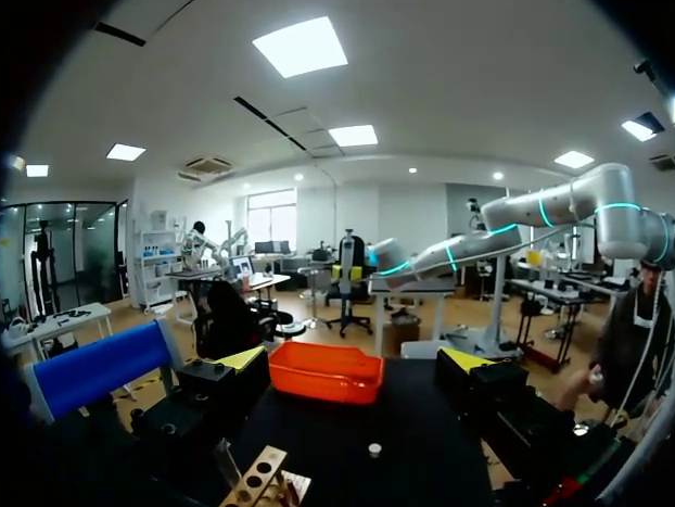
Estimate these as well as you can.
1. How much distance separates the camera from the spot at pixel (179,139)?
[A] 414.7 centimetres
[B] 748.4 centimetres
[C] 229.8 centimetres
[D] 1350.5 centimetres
[C]
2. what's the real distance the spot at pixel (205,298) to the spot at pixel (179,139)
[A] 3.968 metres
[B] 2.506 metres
[B]
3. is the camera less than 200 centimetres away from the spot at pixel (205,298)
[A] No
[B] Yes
[B]
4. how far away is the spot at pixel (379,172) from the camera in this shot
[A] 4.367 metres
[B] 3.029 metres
[A]
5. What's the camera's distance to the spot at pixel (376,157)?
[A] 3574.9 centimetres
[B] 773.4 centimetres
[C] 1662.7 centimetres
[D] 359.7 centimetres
[D]
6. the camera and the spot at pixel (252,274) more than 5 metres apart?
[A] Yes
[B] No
[B]
